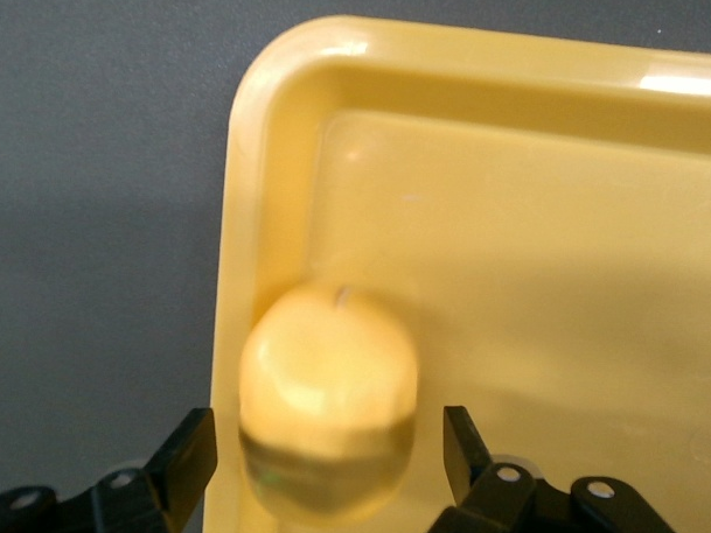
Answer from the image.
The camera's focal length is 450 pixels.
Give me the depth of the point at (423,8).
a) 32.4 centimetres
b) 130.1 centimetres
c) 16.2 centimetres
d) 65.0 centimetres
c

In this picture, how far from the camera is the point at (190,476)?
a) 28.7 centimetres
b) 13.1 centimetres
b

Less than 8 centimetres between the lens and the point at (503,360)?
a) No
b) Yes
a

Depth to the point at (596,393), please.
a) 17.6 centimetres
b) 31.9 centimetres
a

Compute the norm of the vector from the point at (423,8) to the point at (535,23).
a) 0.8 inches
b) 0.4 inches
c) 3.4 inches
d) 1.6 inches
d

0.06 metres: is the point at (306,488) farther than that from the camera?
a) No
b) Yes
b

